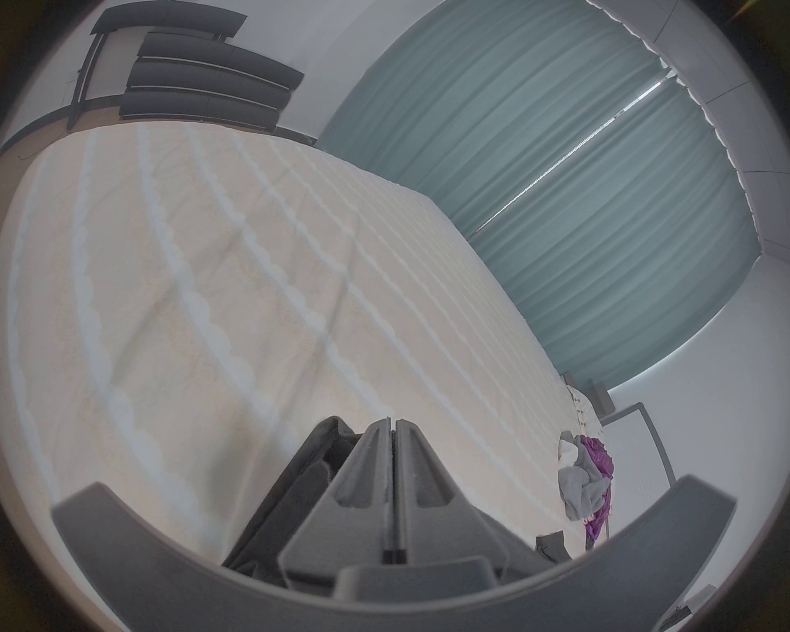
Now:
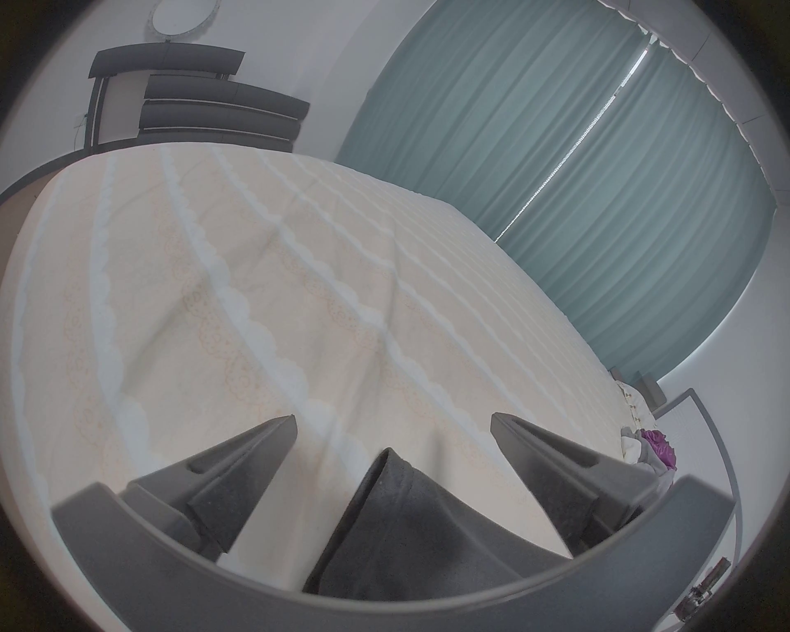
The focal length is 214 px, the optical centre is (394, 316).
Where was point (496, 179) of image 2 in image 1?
[480, 177]
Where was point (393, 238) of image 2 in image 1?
[353, 237]
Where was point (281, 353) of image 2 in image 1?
[235, 352]
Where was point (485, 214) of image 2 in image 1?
[463, 210]
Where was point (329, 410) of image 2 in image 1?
[270, 399]
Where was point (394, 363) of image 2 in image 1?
[329, 363]
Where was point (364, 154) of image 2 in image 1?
[352, 133]
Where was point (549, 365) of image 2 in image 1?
[491, 368]
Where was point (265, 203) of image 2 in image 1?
[232, 200]
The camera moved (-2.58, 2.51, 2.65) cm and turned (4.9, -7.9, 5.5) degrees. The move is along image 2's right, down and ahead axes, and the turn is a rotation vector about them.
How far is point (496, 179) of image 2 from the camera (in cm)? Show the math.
In image 1: (480, 177)
Lens distortion: too large to triangulate
Depth by eye ≈ 121.3 cm
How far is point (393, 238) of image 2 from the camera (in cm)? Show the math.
In image 1: (353, 237)
Lens distortion: small
Corrected for the turn = (353, 237) rotated by (-4.9, 7.9, -5.5) degrees = (377, 261)
Disparity in y = 261 − 238 = 23 px
Pixels from centre = 261 − 316 = -55 px
Depth = (focal length × move down − pixels from centre × move ahead) / disparity = (214 × 2.51 − (-55) × 2.65) / 23 = (537.14 − (-145.75)) / 23 = 682.89 / 23 = 29.7 cm
